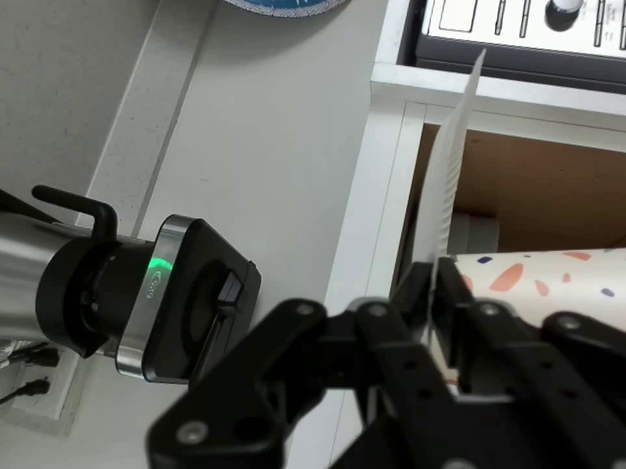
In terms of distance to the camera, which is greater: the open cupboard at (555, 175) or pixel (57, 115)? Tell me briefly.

My answer is pixel (57, 115).

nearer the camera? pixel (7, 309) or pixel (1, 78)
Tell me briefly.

Pixel (7, 309) is nearer.

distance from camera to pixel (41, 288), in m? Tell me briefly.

It's 0.518 metres away.

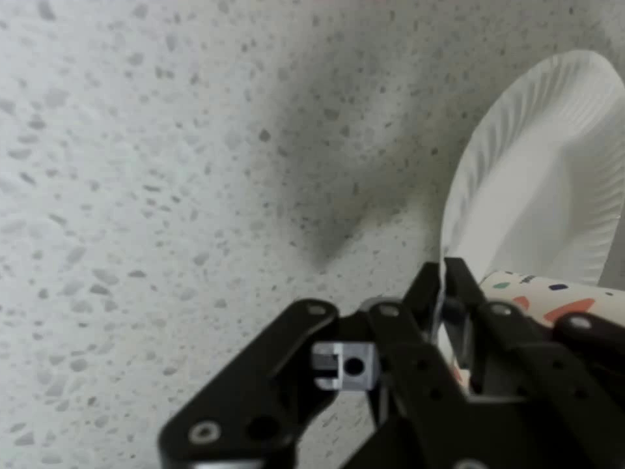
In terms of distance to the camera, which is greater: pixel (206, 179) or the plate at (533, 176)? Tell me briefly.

My answer is the plate at (533, 176).

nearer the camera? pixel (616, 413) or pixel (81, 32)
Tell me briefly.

Pixel (616, 413) is nearer.

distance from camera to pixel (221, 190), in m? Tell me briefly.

It's 0.129 metres away.

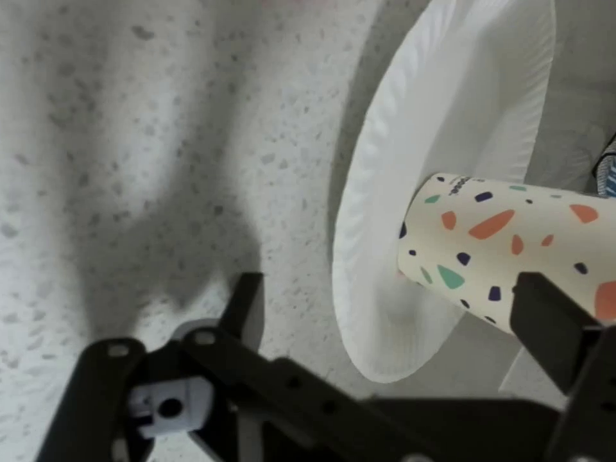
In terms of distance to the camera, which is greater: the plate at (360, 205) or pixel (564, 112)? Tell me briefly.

My answer is pixel (564, 112).

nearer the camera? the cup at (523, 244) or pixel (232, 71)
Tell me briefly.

Pixel (232, 71) is nearer.

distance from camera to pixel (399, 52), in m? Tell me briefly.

It's 0.171 metres away.

